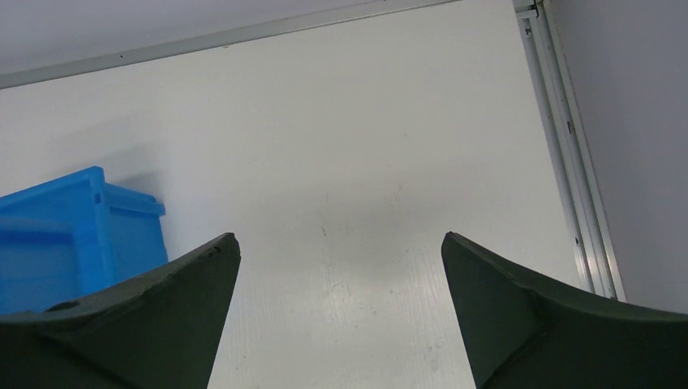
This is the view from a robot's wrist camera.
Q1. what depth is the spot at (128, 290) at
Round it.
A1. approximately 9 centimeters

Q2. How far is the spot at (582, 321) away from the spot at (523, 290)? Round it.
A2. approximately 2 centimeters

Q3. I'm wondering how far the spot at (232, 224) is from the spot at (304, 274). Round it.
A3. approximately 12 centimeters

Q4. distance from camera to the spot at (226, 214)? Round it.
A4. approximately 46 centimeters

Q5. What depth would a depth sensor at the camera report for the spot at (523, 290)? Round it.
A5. approximately 8 centimeters

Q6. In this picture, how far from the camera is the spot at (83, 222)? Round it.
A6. approximately 48 centimeters

